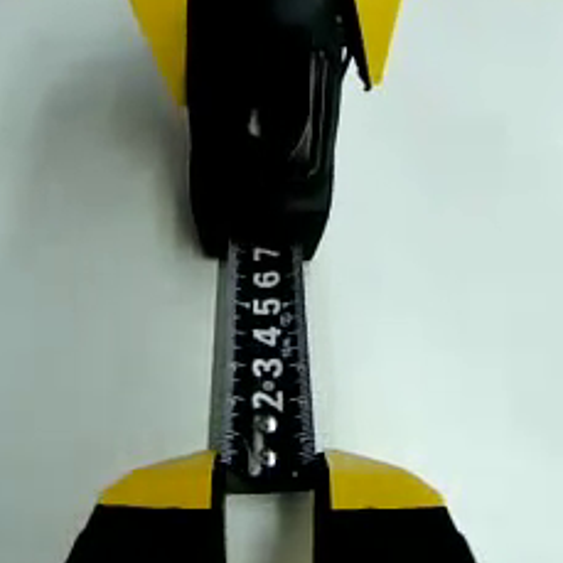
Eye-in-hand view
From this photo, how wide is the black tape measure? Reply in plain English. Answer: The estimated width of the black tape measure is 2.2 cm.
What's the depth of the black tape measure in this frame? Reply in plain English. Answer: Measured from the camera, the black tape measure is 13.7 cm away.
